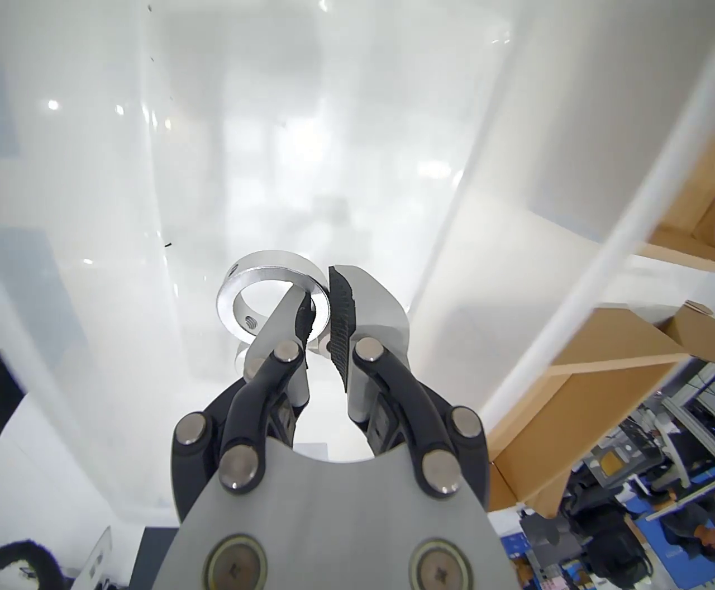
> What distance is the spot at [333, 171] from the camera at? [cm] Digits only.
15
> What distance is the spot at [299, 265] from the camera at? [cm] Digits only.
12
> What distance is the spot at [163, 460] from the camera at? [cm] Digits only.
18
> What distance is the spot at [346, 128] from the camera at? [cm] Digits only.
14
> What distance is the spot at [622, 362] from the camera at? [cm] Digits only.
18
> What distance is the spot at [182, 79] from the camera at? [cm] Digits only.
12
